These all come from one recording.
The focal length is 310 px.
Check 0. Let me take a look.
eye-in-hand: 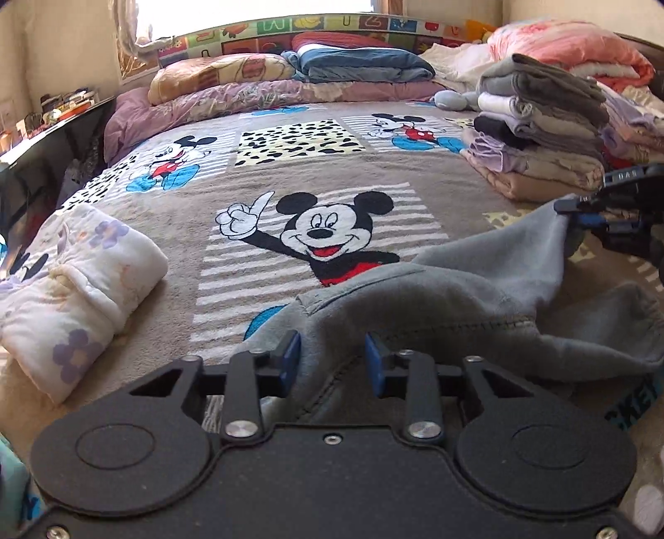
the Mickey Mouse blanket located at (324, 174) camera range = 19.8 inches
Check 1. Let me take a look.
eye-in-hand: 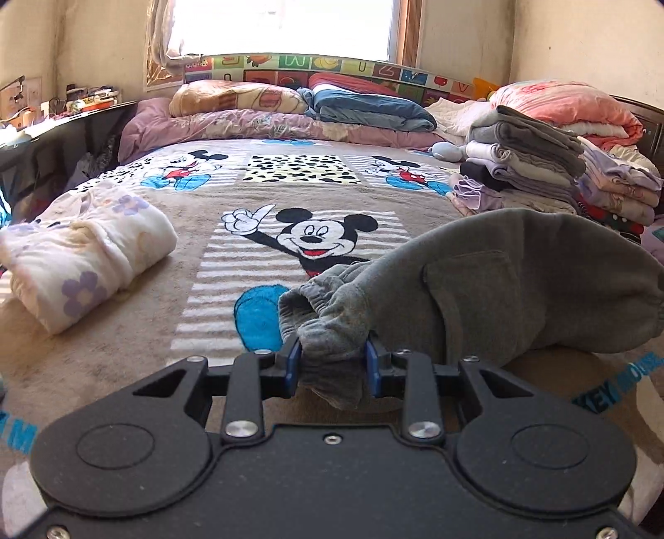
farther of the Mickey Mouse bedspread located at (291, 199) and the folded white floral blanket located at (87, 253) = the Mickey Mouse bedspread
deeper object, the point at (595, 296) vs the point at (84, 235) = the point at (84, 235)
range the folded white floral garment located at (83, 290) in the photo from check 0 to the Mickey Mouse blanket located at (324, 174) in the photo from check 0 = 15.8 inches
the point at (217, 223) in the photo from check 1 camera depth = 17.9 inches
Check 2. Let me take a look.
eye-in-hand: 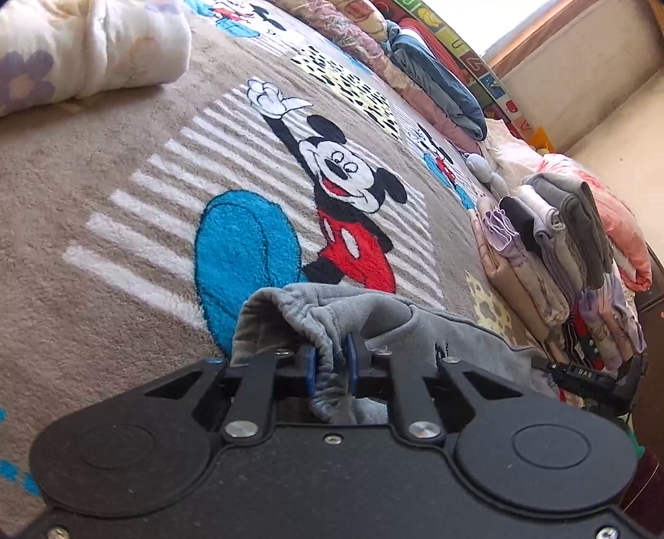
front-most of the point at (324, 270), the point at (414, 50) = the point at (324, 270)
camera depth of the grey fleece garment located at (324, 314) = 5.4 inches
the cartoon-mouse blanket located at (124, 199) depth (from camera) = 5.6 inches
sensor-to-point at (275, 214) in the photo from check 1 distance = 19.5 inches
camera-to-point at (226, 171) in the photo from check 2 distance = 8.2 inches
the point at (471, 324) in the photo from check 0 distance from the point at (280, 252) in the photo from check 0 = 9.3 inches
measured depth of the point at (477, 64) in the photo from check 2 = 48.1 inches
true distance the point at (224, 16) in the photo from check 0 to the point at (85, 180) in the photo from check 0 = 41.1 inches
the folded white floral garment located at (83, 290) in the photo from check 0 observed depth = 8.6 inches
